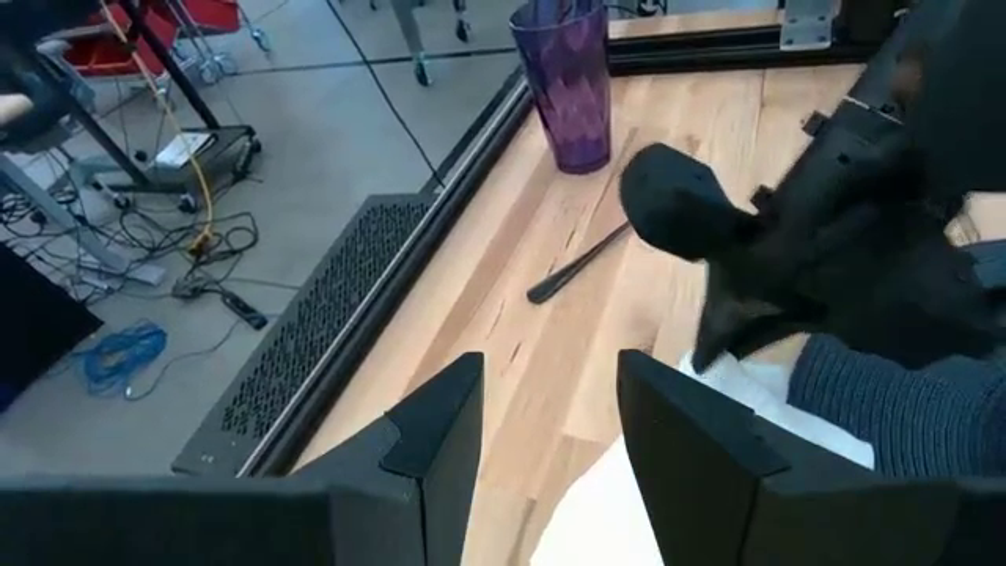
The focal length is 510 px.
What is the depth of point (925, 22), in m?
0.159
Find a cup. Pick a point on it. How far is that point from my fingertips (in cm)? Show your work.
Where the fingertips would meet: at (554, 377), depth ≈ 11.0 cm
Cup: at (577, 77), depth ≈ 45.1 cm
Ahead = object depth - fingertip depth = 45.1 - 11.0 = 34.1 cm
Right of the fingertips ≈ 5.3 cm
Down from the fingertips ≈ -20.6 cm
Straight-line distance = √(ahead² + right² + down²) = √(34.1² + 5.3² + (-20.6)²) = 40.2 cm
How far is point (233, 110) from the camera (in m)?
3.291
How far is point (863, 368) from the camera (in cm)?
31.7
